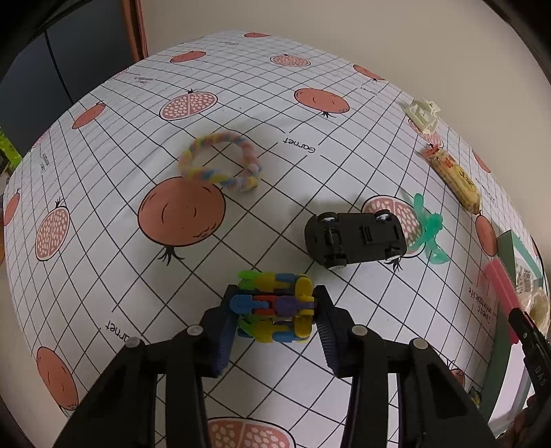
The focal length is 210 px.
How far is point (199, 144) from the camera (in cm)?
16.3
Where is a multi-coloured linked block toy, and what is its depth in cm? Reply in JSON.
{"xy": [274, 307], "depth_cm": 9.2}
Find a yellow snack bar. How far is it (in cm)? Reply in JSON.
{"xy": [439, 158], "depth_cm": 18.3}
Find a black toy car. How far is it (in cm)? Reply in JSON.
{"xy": [339, 240], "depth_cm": 12.5}
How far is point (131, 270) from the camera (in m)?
0.127
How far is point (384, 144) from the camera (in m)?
0.205
